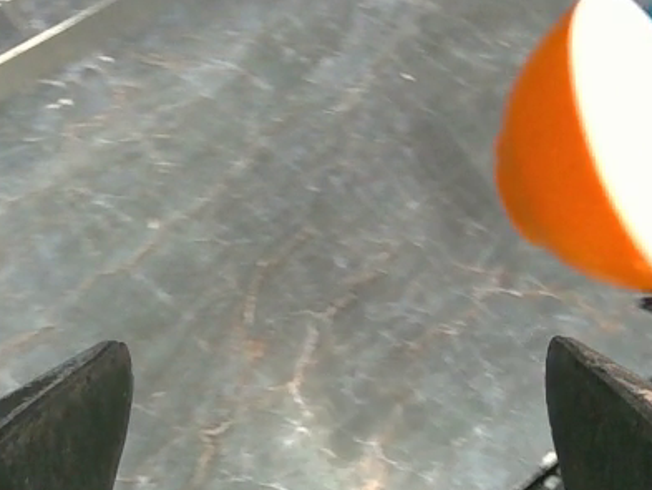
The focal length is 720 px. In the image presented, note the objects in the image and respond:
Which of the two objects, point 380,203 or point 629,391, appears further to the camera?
point 380,203

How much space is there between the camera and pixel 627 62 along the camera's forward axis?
290 mm

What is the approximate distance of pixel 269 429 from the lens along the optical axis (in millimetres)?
344

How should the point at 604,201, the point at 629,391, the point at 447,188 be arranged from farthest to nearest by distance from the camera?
the point at 447,188, the point at 604,201, the point at 629,391

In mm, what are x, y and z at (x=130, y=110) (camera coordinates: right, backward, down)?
(-98, -364, -67)

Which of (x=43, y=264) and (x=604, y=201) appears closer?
(x=604, y=201)

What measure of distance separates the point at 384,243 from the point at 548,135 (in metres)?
0.160

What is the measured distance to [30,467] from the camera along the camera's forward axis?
0.100 metres

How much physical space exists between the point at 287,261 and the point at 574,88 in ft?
0.601

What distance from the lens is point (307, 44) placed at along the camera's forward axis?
402mm

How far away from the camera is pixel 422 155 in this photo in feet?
1.329

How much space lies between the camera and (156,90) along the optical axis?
37.1cm

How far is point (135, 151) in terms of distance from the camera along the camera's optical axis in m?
0.360

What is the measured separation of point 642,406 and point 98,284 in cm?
28.3

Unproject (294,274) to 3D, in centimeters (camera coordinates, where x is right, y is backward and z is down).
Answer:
(-1.6, -36.7, 1.5)

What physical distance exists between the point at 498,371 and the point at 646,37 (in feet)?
0.604

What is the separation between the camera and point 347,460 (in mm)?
350

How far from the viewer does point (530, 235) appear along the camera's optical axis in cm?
26.5

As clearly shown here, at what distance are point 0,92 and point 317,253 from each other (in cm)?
16.4

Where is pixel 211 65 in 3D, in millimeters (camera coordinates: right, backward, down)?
(-60, -383, -94)

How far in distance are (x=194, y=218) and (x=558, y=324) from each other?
0.688ft

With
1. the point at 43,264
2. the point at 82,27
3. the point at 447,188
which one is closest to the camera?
the point at 43,264
